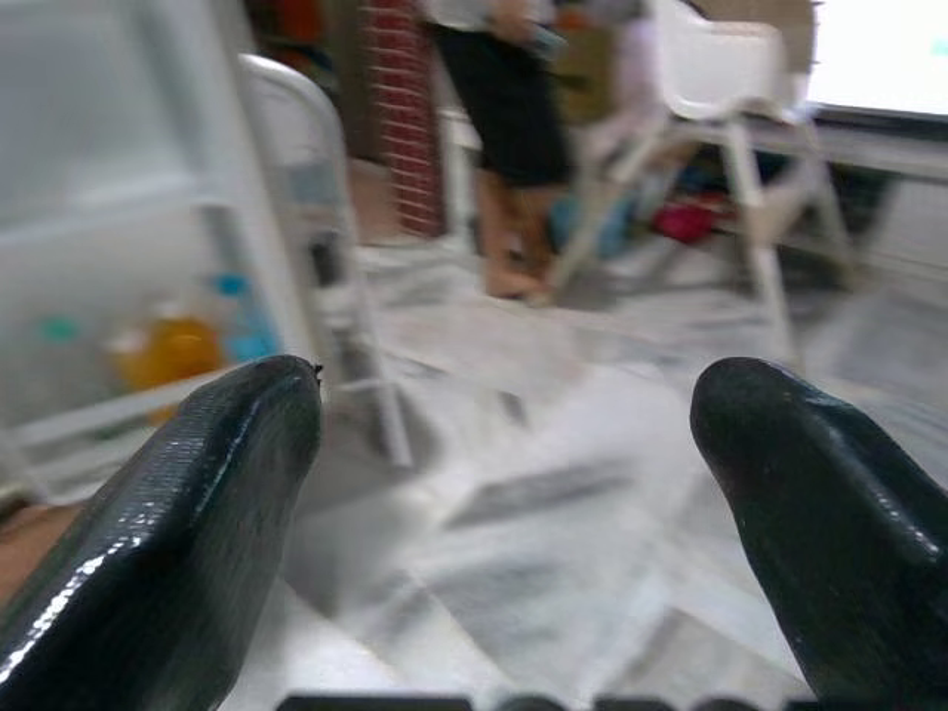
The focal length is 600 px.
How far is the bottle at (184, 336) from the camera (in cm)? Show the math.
True span ≈ 8.8 cm
Endpoints: (152, 345), (214, 329)
Apparent span = √((214 - 152)² + (345 - 329)²) = 64 px
Distance = focal length × true span / apparent span = 600 × 8.8 / 64 = 82.5 cm
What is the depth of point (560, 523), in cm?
100.1
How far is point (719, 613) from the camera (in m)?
0.863
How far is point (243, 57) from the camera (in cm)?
71.1
